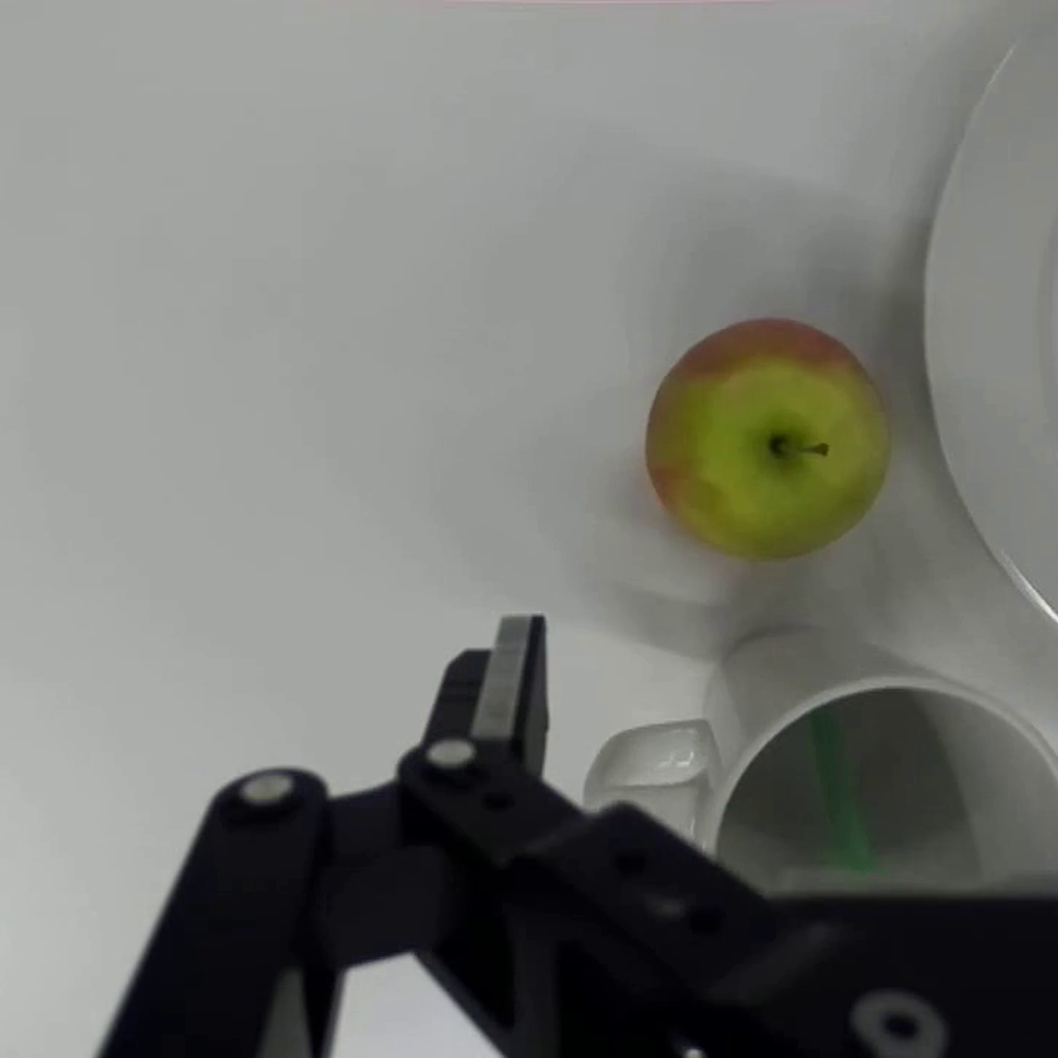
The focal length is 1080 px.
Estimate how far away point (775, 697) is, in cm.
26.8
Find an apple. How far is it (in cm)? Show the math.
Location: (766, 428)
Opposite edges: (657, 494), (873, 386)
Span in the image = √((873 − 657)² + (494 − 386)²) = 241 px
Actual span ≈ 6.3 cm
Distance from the camera = focal length × actual span ÷ span in the image = 1080 × 6.3 ÷ 241 = 28.2 cm
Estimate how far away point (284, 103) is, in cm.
32.0
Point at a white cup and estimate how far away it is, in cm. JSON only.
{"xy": [961, 798], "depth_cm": 28.3}
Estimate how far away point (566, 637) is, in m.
0.347
